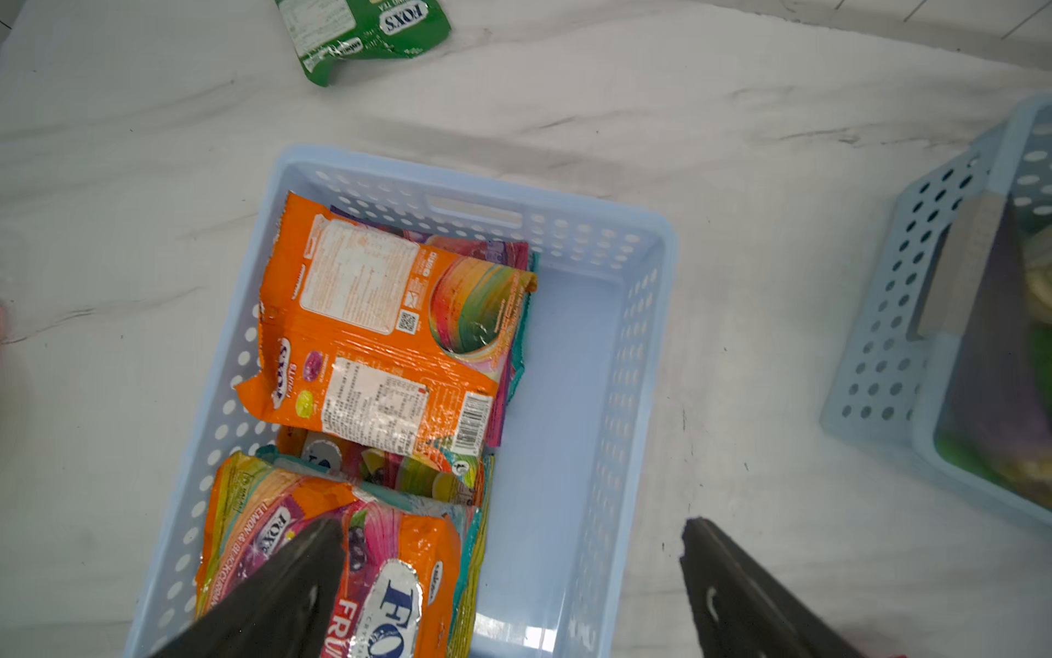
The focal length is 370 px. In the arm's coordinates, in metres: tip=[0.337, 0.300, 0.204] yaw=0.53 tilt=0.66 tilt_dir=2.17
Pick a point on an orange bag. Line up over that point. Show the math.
Orange bag: pixel (389, 318)
Spot straight below the gripper: (525, 451)
Error right in the image: about -0.085 m
Error up in the image: about 0.081 m
Image right, in the arm's axes = (cos(yaw), sin(yaw)) = (cos(0.53), sin(0.53)) = (0.863, 0.506)
Image up, in the arm's axes = (-sin(yaw), cos(yaw)) = (-0.506, 0.863)
Move = error right * image right + error up * image up = -0.085 * (0.863, 0.506) + 0.081 * (-0.506, 0.863) = (-0.114, 0.027) m
Target = tip + move = (0.337, 0.300) + (-0.114, 0.027) = (0.223, 0.327) m
Length of the move = sqrt((-0.114)^2 + 0.027^2) = 0.117 m
Already lined up (within 0.02 m)? 0.117 >= 0.02, so no
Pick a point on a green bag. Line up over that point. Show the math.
Green bag: pixel (334, 28)
Spot straight below the gripper: (525, 451)
Error right in the image: about -0.167 m
Error up in the image: about 0.333 m
Image right, in the arm's axes = (cos(yaw), sin(yaw)) = (cos(0.53), sin(0.53)) = (0.863, 0.506)
Image up, in the arm's axes = (-sin(yaw), cos(yaw)) = (-0.506, 0.863)
Move = error right * image right + error up * image up = -0.167 * (0.863, 0.506) + 0.333 * (-0.506, 0.863) = (-0.313, 0.203) m
Target = tip + move = (0.337, 0.300) + (-0.313, 0.203) = (0.024, 0.503) m
Length of the move = sqrt((-0.313)^2 + 0.203^2) = 0.373 m
Already lined up (within 0.02 m)? 0.373 >= 0.02, so no
